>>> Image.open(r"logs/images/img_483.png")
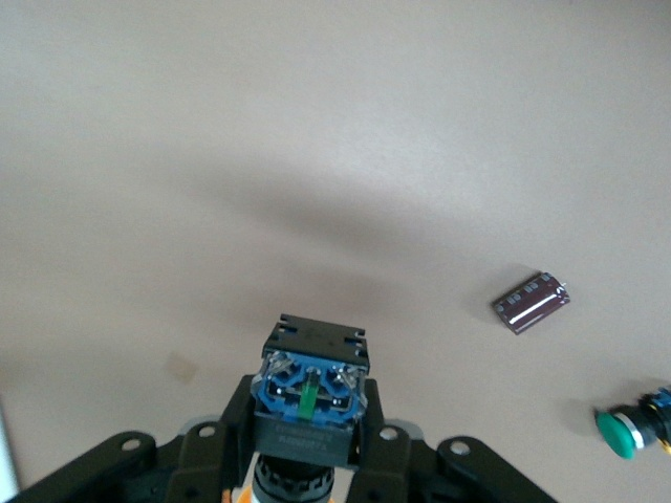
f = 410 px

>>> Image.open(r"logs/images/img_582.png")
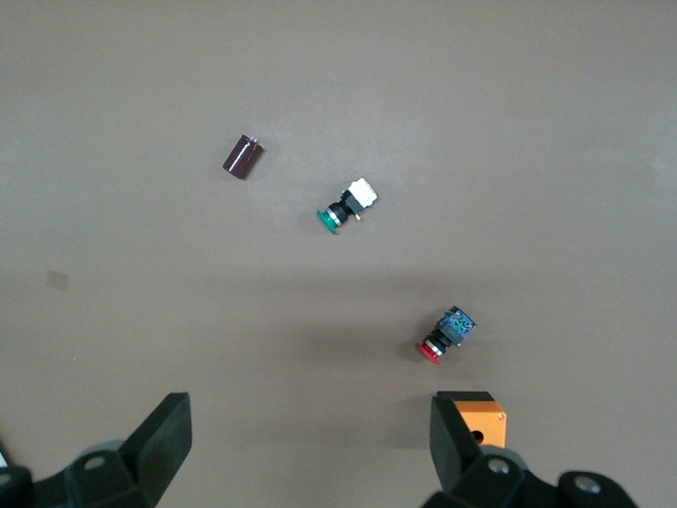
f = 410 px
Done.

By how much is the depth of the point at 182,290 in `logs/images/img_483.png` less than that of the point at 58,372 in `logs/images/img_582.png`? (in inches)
8.9

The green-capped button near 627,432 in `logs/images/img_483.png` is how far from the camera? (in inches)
13.2

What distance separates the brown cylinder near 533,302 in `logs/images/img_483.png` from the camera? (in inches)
12.7

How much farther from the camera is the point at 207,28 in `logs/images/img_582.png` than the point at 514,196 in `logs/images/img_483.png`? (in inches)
7.9

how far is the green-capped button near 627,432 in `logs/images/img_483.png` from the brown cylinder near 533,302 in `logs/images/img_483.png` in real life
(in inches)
5.5

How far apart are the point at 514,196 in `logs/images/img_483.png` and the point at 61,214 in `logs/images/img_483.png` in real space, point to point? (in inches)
15.5

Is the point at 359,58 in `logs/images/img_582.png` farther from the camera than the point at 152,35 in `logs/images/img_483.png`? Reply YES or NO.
YES

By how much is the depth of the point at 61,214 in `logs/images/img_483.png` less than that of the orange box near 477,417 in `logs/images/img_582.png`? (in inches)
6.7

